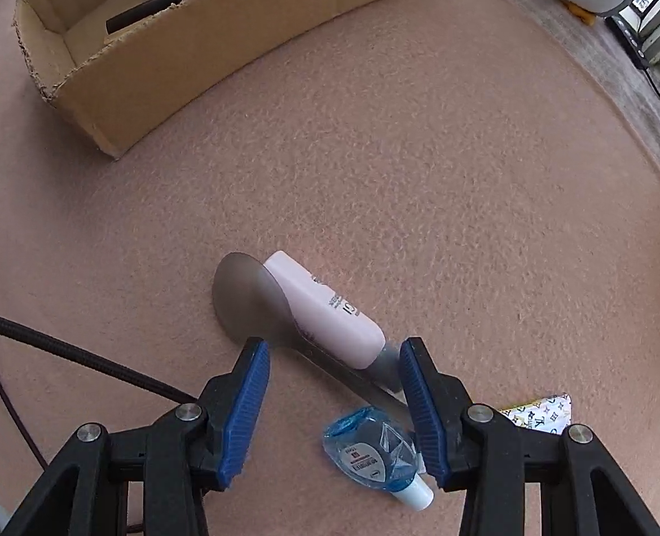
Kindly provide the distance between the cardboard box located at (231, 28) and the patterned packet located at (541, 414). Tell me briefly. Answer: About 22.6 cm.
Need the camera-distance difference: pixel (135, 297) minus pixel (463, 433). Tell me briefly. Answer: About 6.4 cm further away.
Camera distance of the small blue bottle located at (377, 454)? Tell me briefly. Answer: 11.3 cm or so.
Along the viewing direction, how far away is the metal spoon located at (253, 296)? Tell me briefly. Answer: Somewhere near 12.6 cm.
